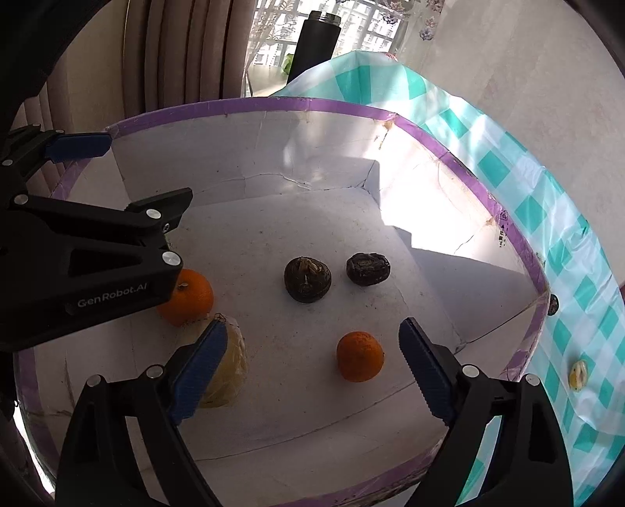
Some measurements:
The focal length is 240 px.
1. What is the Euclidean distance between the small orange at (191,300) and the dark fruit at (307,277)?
0.091 m
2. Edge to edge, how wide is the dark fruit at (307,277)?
0.039 m
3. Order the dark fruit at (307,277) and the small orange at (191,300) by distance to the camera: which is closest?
the small orange
